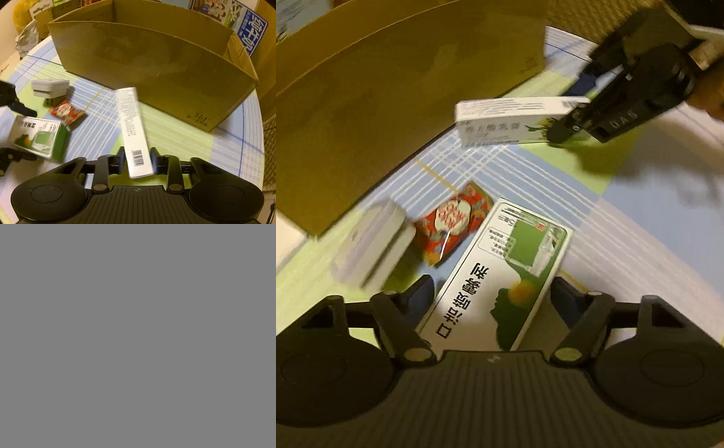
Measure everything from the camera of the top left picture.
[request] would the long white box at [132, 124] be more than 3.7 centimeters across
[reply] no
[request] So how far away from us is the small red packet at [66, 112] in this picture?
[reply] Close to 18.2 centimeters.
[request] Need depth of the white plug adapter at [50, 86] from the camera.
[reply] I'd estimate 16.6 centimeters.
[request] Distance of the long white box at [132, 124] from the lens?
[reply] About 15.3 centimeters.
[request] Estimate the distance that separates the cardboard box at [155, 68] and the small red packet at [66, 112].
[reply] About 14.7 centimeters apart.
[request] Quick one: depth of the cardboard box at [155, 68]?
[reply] About 14.4 centimeters.
